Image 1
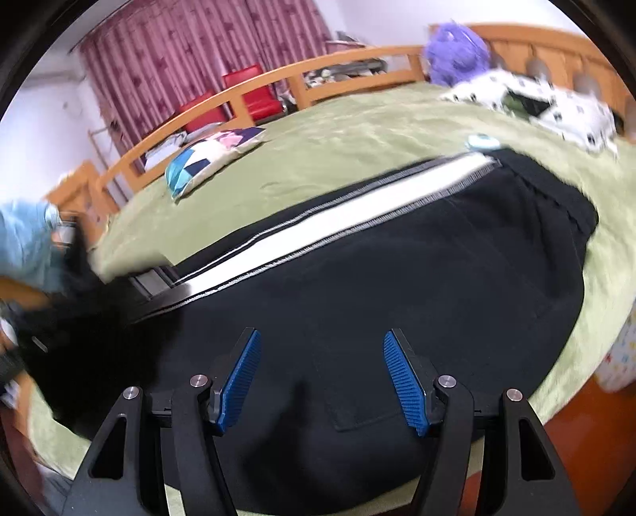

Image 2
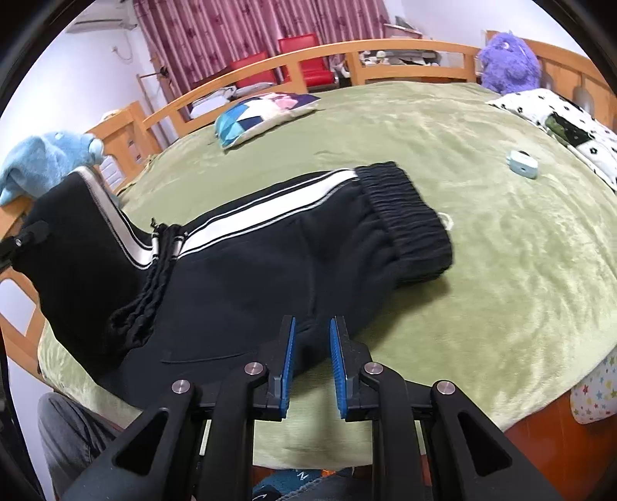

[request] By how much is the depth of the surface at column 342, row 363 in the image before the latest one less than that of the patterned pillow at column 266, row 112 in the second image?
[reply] 0.467 m
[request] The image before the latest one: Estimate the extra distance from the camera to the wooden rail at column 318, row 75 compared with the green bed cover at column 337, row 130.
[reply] 0.885 m
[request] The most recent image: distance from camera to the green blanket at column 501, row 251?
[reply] 0.196 m
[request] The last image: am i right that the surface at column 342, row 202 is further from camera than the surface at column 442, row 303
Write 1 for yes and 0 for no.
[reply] 1
